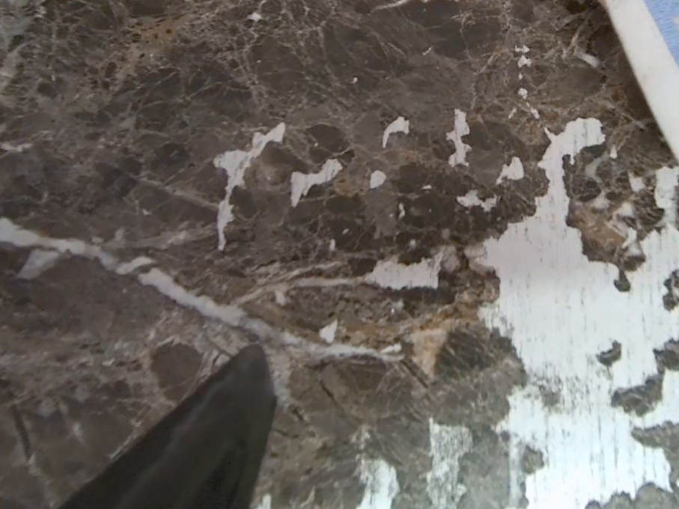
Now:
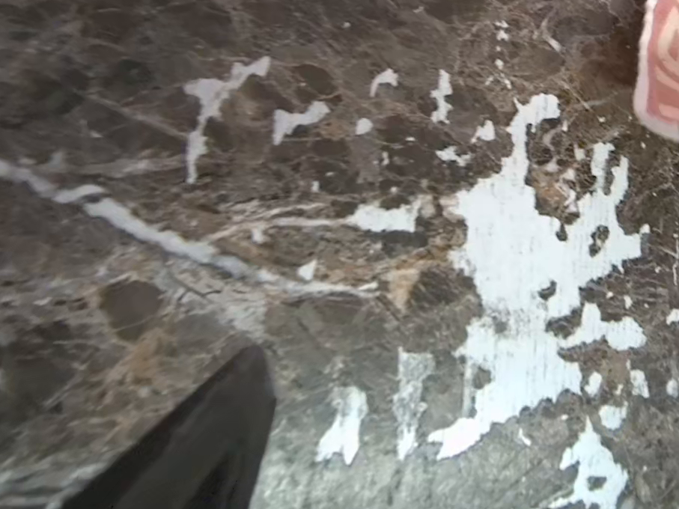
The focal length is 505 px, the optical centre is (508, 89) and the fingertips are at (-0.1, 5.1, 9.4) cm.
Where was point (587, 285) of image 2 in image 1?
[666, 347]
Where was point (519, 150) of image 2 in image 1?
[556, 186]
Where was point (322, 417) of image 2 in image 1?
[350, 492]
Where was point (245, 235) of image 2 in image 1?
[269, 297]
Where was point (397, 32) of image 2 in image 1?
[406, 78]
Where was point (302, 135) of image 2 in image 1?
[317, 194]
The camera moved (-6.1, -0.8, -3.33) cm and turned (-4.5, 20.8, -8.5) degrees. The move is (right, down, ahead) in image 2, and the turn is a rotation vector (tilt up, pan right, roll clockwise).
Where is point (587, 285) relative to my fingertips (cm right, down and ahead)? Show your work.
In image 1: (666, 347)
Lens distortion: small
Without the rotation = (666, 347) rotated by (4.5, -20.8, 8.5) degrees = (442, 297)
Shift in x = 442 - 587 = -145 px
Pixels from centre = 442 - 508 = -66 px
Depth = (focal length * move right - pixels from centre * move ahead) / shift = (505 * (-6.1) - (-66) * (-3.33)) / (-145) = (-3080.5 - 219.78) / (-145) = -3300.28 / (-145) = 22.8 cm
Right of the camera: about 3.6 cm
Down from the camera: about 8.3 cm
Offset = (right, down, depth) - fingertips = (3.6, 8.3, 22.8) - (-0.1, 5.1, 9.4) = (3.7, 3.2, 13.4) cm
Between the fingers? no
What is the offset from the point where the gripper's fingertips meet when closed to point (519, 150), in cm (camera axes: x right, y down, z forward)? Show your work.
In image 1: (556, 186)
Lens distortion: small
Without the rotation = (556, 186) rotated by (4.5, -20.8, 8.5) degrees = (358, 140)
Shift in x = 358 - 519 = -161 px
Pixels from centre = 358 - 508 = -150 px
Depth = (focal length * move right - pixels from centre * move ahead) / shift = (505 * (-6.1) - (-150) * (-3.33)) / (-161) = (-3080.5 - 499.5) / (-161) = -3580 / (-161) = 22.2 cm
Right of the camera: about 0.5 cm
Down from the camera: about 2.5 cm
Offset = (right, down, depth) - fingertips = (0.5, 2.5, 22.2) - (-0.1, 5.1, 9.4) = (0.6, -2.6, 12.8) cm
Between the fingers? no
